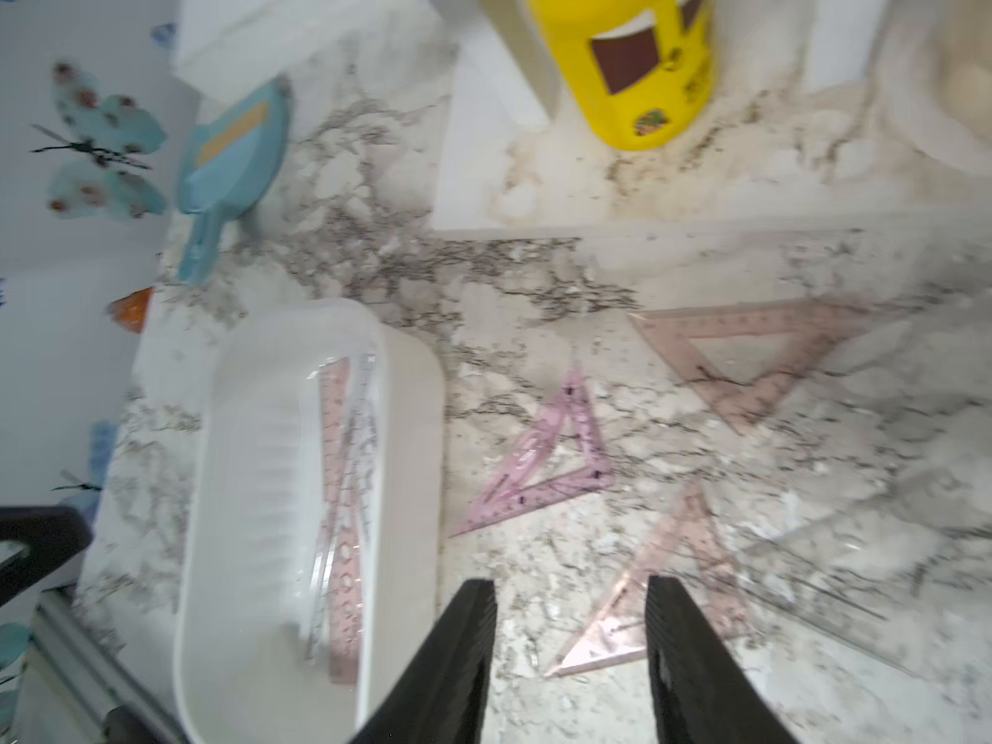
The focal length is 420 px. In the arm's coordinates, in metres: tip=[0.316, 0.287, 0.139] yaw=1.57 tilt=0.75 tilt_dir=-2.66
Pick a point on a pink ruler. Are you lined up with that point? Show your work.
Pink ruler: at (504, 500)
Going straight down, the gripper lands at: (662, 521)
Gap right in the image ~ -0.094 m
Gap up in the image ~ 0.006 m
Image right, in the arm's axes = (cos(yaw), sin(yaw)) = (cos(1.57), sin(1.57)) = (0.001, 1.000)
Image up, in the arm's axes = (-sin(yaw), cos(yaw)) = (-1.000, 0.001)
Move = gap right * image right + gap up * image up = -0.094 * (0.001, 1.000) + 0.006 * (-1.000, 0.001) = (-0.006, -0.094) m
Goal = tip + move = (0.316, 0.287) + (-0.006, -0.094) = (0.310, 0.193) m
Length of the move = sqrt((-0.006)**2 + (-0.094)**2) = 0.094 m
Lined up (within 0.02 m)? 0.094 >= 0.02, so no
